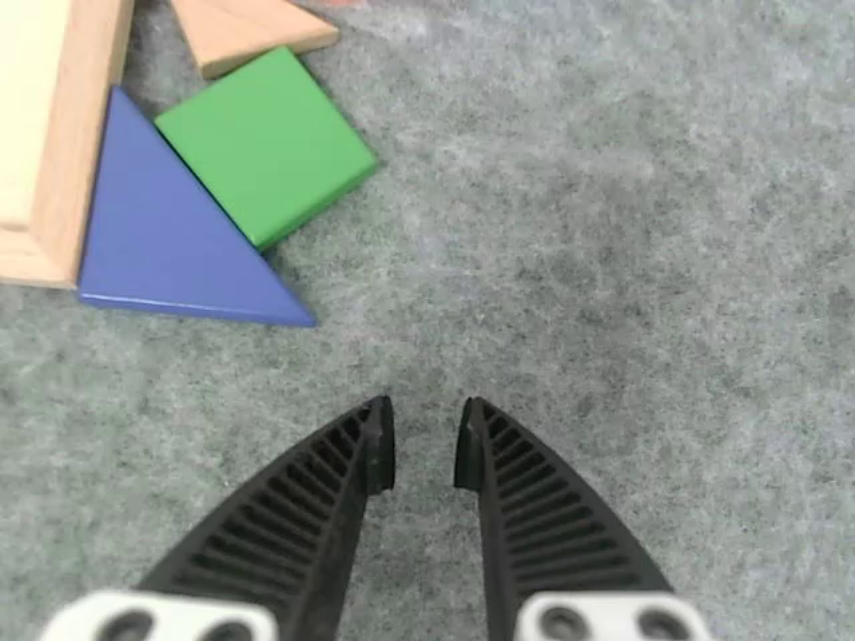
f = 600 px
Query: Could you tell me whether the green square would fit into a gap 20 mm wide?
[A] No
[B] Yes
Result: [A] No
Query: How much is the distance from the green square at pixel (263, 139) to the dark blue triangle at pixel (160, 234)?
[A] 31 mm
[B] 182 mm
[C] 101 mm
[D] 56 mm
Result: [A] 31 mm
